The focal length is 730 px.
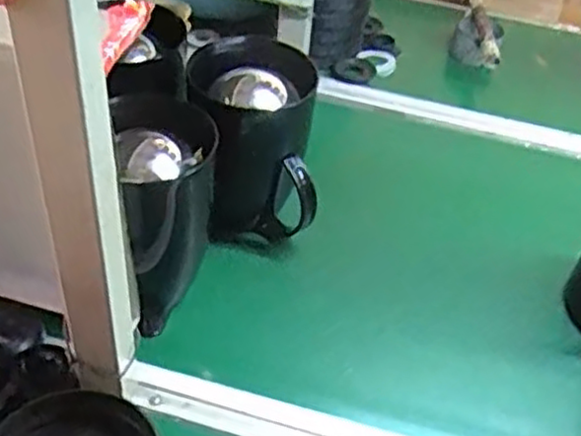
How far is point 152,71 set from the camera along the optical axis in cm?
72.6

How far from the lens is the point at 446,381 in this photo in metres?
0.698

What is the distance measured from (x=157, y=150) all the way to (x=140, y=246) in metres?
0.106

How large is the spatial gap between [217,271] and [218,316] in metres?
0.054

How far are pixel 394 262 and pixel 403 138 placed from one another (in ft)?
0.772

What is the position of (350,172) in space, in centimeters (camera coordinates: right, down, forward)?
(7.2, -5.5, 87.2)

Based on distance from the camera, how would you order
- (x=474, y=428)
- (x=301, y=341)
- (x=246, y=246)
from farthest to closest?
(x=246, y=246), (x=301, y=341), (x=474, y=428)

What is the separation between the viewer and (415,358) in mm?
718

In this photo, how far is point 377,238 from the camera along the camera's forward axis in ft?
2.660

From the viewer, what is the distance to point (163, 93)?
714 millimetres

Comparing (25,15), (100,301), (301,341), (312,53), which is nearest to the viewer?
(25,15)

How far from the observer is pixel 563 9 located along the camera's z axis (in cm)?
162.5

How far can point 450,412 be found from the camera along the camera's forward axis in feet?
2.210

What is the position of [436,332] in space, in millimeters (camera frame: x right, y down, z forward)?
(148, 117, 741)

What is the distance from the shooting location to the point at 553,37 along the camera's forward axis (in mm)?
1205

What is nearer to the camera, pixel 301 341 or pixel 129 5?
pixel 129 5

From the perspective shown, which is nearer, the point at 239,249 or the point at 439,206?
the point at 239,249

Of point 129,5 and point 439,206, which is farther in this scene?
point 439,206

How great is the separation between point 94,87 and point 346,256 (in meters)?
0.406

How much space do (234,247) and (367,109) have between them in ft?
1.069

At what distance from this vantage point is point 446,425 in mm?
665

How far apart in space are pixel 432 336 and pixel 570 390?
0.138 meters

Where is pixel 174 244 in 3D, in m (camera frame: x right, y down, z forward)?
(-0.109, 0.024, 0.688)
